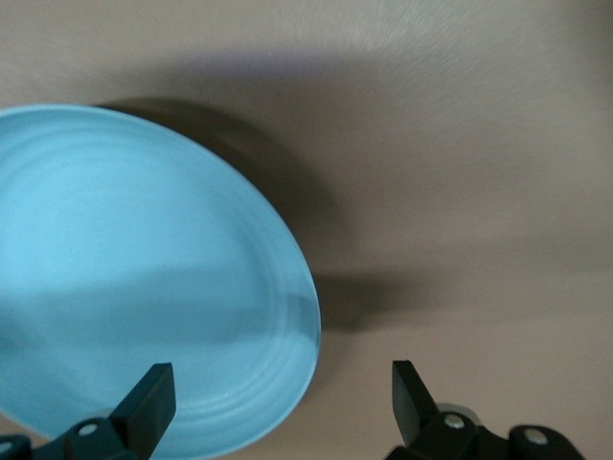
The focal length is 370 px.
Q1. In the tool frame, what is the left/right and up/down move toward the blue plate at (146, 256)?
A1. left: 7.5 cm, up: 4.3 cm

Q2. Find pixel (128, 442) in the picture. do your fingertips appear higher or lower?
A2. higher

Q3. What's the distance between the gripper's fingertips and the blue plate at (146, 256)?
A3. 9.4 cm

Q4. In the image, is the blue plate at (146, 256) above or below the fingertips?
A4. above

